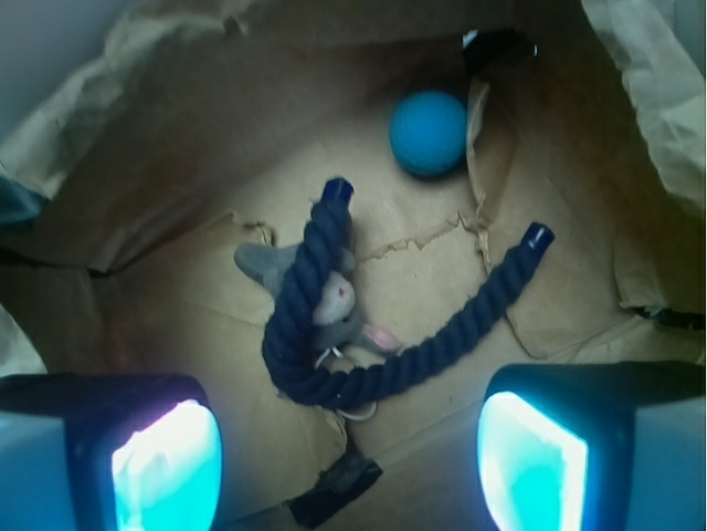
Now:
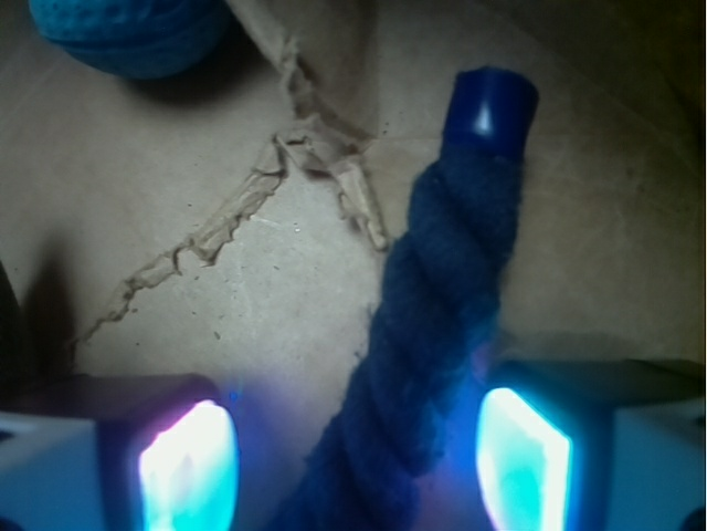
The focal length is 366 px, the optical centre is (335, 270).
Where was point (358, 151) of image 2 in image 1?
[487, 227]
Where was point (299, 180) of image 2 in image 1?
[461, 229]
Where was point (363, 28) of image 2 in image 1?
[503, 178]
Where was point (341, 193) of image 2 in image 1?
[478, 240]
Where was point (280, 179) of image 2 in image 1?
[455, 227]
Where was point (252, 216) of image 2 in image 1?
[440, 237]
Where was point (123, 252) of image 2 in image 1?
[385, 234]
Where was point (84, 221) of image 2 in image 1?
[370, 216]
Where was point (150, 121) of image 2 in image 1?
[406, 183]
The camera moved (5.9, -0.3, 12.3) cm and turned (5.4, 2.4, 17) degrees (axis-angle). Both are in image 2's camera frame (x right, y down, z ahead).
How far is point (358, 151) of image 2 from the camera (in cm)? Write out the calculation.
In image 1: (487, 227)
Lens distortion: small
Corrected for the turn = (487, 227) rotated by (-5.4, -2.4, -17) degrees = (454, 223)
Disparity in x = 454 - 358 = 96 px
Pixels from centre = 454 - 335 = 119 px
Depth = (focal length · move right - pixels from centre · move ahead) / disparity = (366 · 5.9 - 119 · 12.3) / 96 = (2159.4 - 1463.7) / 96 = 695.7 / 96 = 7.2 cm
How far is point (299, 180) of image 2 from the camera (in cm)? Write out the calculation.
In image 1: (461, 229)
Lens distortion: small
Corrected for the turn = (461, 229) rotated by (-5.4, -2.4, -17) degrees = (431, 232)
Disparity in x = 431 - 299 = 132 px
Pixels from centre = 431 - 335 = 96 px
Depth = (focal length · move right - pixels from centre · move ahead) / disparity = (366 · 5.9 - 96 · 12.3) / 132 = (2159.4 - 1180.8) / 132 = 978.6 / 132 = 7.4 cm
